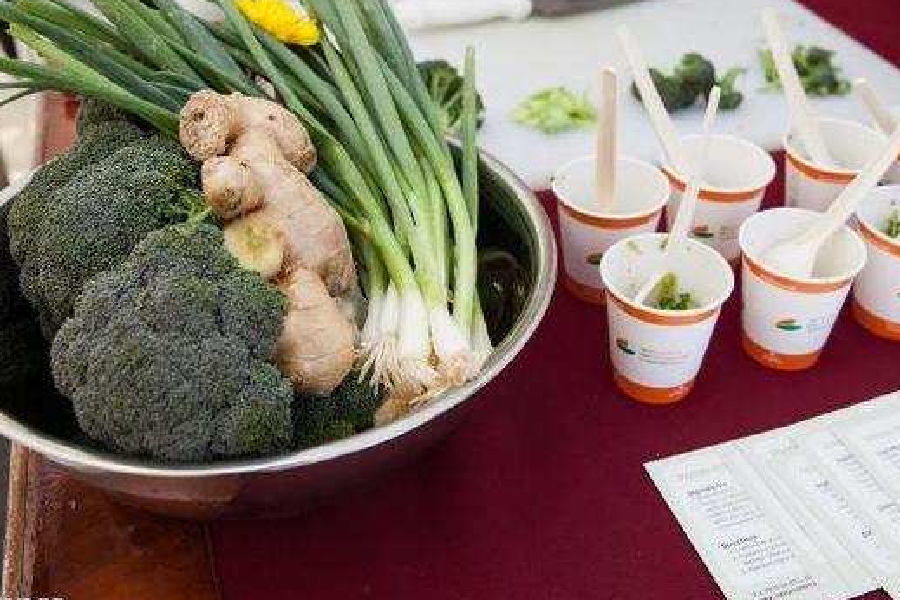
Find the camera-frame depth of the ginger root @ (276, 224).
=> 0.625 m.
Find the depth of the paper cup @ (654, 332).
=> 0.700 m.
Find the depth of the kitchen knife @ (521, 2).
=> 1.220 m.
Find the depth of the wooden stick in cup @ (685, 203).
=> 0.721 m.
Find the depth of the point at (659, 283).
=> 0.743 m.
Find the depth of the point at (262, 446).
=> 0.569 m.
